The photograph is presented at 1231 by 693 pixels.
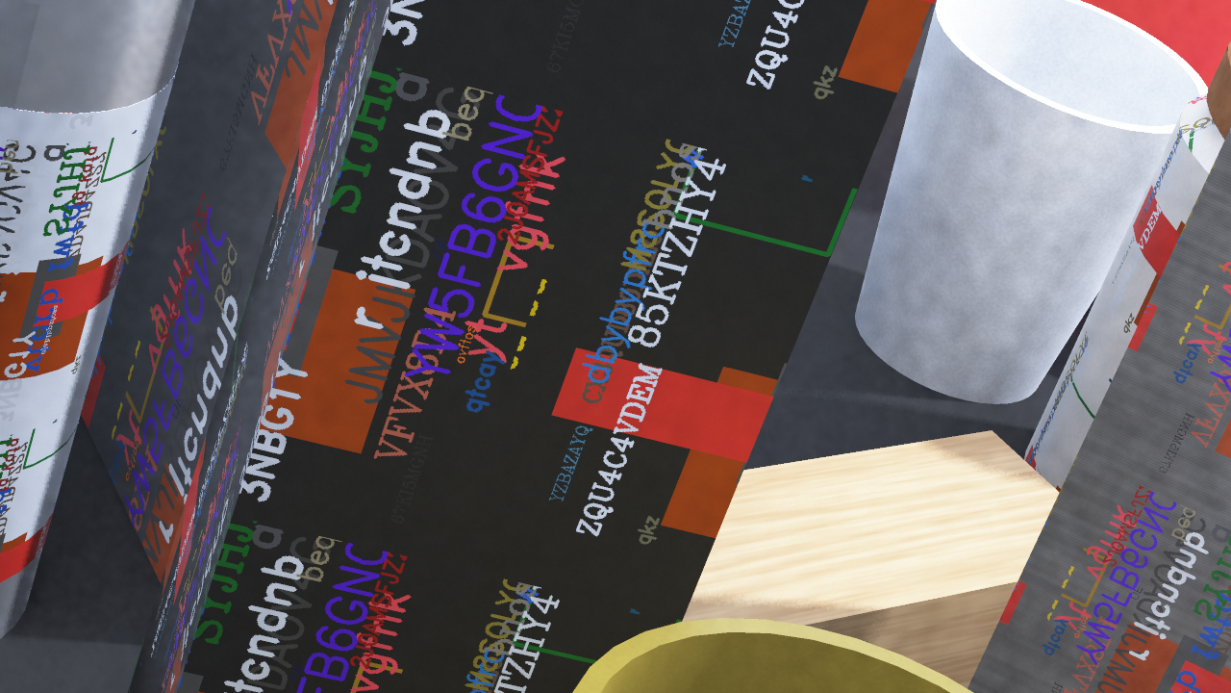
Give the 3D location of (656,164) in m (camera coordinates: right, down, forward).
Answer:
(0.005, -0.024, 0.420)

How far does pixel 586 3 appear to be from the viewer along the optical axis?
407 millimetres

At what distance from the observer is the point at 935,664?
2.034 ft

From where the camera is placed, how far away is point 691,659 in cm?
42.8

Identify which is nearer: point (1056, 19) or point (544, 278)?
point (544, 278)

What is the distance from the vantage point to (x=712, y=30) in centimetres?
41.0

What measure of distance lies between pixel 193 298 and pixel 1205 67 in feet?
1.058

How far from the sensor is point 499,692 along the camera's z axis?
1.522 ft

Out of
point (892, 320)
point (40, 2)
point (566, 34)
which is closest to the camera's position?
point (566, 34)

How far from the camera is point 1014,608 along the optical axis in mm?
563

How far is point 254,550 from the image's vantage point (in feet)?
1.473

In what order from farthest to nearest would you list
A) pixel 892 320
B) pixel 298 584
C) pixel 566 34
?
pixel 892 320 → pixel 298 584 → pixel 566 34

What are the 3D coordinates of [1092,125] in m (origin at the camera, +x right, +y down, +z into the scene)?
(0.103, -0.048, 0.698)

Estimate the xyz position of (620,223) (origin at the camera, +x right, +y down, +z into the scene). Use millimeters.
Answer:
(1, -16, 424)

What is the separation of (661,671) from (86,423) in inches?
9.00

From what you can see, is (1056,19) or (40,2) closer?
(40,2)

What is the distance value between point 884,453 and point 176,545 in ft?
0.579

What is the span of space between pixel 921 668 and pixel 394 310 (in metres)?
0.086

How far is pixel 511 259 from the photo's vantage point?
0.426m

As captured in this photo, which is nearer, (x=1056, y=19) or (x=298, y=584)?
(x=298, y=584)

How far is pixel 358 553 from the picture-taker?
450 millimetres

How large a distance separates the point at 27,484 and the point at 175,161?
76mm
